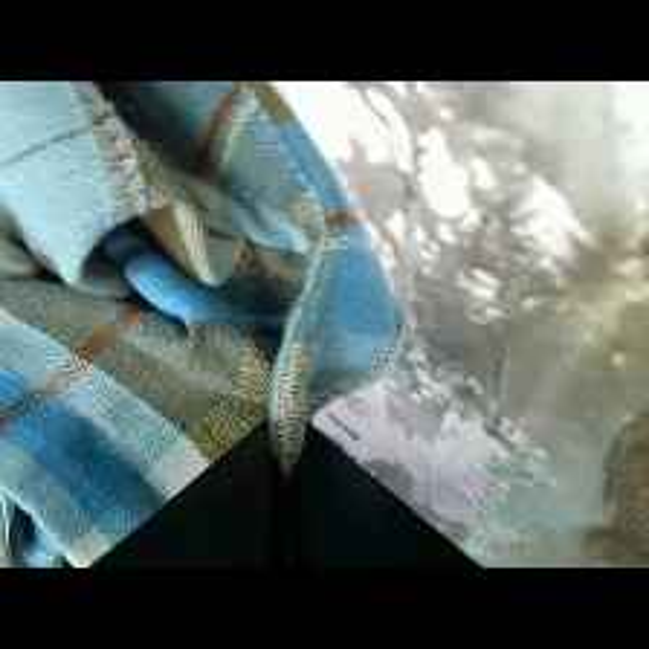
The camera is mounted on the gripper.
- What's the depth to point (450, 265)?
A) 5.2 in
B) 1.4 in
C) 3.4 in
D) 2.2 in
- A)
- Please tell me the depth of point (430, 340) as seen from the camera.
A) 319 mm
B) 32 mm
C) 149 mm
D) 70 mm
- C)
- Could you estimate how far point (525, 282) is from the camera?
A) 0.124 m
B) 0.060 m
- A)
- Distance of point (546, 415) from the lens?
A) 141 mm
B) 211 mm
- A)
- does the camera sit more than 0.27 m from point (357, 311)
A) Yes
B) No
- B)
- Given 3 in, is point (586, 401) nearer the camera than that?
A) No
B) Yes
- A)
